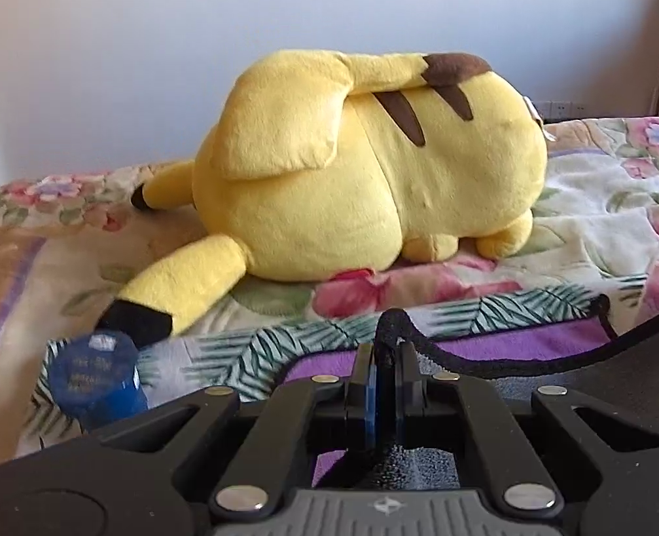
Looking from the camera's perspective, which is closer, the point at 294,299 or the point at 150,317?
the point at 150,317

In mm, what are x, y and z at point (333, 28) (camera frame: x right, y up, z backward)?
(-3, 715, -1341)

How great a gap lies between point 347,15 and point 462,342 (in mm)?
1244

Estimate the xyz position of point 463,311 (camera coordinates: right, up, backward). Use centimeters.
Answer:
(11.8, -3.9, -42.1)

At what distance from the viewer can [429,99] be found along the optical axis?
0.48 metres

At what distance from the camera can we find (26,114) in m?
1.37

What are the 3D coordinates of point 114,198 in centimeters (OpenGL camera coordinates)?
(-32.6, 10.0, -68.0)

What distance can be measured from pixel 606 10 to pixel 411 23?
0.72 m

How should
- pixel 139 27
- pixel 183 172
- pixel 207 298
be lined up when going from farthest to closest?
pixel 139 27, pixel 183 172, pixel 207 298

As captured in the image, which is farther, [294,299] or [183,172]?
[183,172]

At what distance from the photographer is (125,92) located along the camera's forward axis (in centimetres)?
138.2

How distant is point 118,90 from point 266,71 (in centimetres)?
118.5

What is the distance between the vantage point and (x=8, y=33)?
3.950ft

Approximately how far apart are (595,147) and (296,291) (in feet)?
1.98

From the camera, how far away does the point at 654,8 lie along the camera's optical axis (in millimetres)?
1299

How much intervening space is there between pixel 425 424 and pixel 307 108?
14.80 inches

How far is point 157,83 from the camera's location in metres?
1.38

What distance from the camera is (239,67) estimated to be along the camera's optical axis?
138.5 cm

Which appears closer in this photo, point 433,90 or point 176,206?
point 433,90

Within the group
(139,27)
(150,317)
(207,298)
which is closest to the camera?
(150,317)

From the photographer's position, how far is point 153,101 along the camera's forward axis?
4.631 ft

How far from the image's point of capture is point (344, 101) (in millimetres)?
475

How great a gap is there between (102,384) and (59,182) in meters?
0.57
